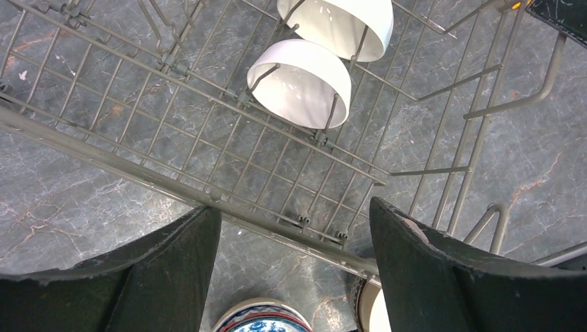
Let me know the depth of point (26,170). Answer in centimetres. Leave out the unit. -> 31.2
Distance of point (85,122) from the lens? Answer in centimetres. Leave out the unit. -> 32.9
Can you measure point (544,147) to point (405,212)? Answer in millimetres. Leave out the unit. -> 283
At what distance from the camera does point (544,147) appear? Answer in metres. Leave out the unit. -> 0.489
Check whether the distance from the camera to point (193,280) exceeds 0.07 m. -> yes
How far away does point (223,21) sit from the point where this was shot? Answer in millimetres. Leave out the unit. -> 374
